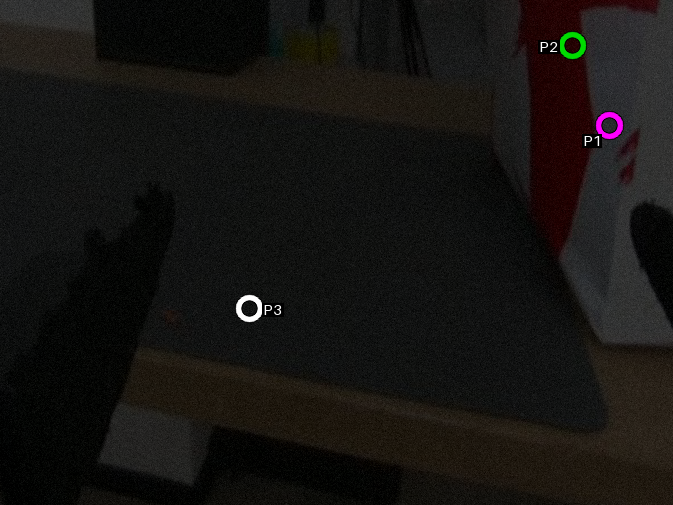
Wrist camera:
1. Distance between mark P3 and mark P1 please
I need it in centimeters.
20.6 cm.
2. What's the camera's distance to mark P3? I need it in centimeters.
31.7 cm.
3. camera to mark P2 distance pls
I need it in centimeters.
28.6 cm.
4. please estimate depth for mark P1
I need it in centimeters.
27.1 cm.
